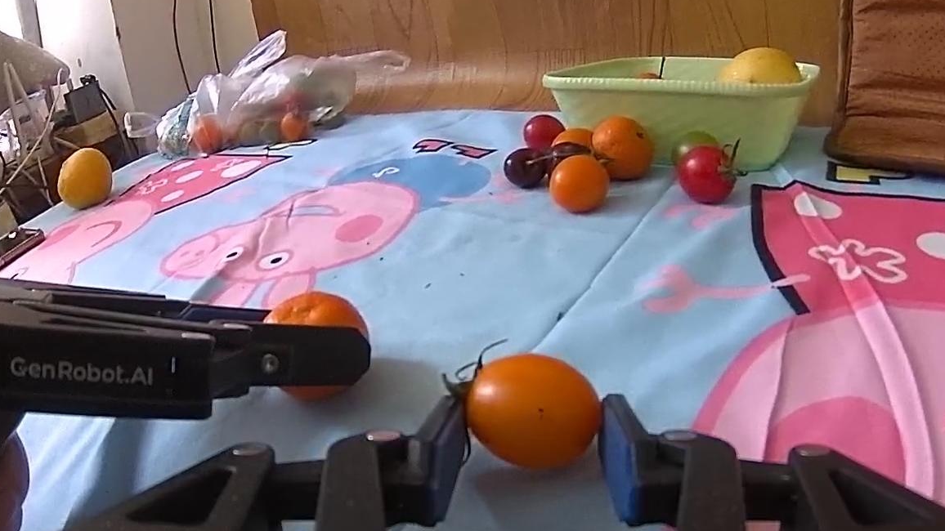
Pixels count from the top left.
Measured from the camera, the orange cherry tomato near 577,182 is 30.3 cm away.
The width across the orange cherry tomato near 577,182 works out to 3.0 cm.
